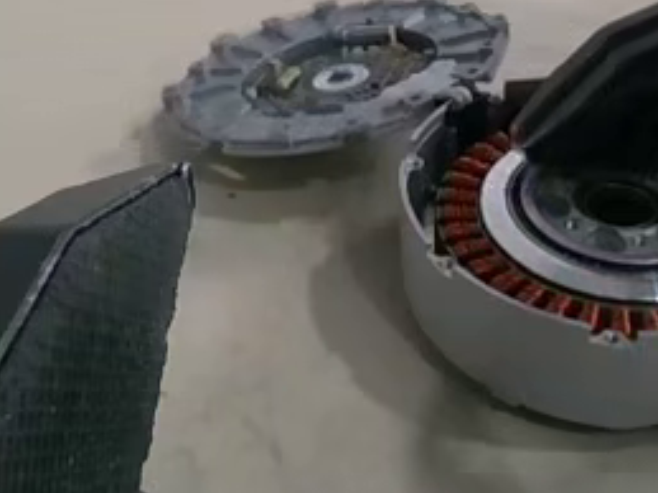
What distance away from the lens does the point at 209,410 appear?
0.196 m

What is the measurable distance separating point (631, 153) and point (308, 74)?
100mm

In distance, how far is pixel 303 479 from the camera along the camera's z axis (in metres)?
0.183

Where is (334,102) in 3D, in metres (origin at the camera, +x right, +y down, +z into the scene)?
(0.002, -0.036, 0.250)

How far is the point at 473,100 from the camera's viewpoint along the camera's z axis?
0.228 m

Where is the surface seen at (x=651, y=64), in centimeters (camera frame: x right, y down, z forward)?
(6.4, -3.5, 18.9)

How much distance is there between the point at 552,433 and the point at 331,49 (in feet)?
0.433

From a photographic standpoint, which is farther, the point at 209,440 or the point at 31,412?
the point at 209,440

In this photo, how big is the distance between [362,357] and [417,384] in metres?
0.013

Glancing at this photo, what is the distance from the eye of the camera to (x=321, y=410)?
0.195 m

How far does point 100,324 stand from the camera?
8.3 centimetres

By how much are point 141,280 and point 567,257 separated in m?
0.117

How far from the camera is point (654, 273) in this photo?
18.6 cm

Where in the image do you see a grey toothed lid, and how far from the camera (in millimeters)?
(336, 69), 265 millimeters

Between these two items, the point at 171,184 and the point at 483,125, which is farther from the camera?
the point at 483,125

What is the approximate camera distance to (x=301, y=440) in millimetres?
189

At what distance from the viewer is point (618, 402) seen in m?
0.180
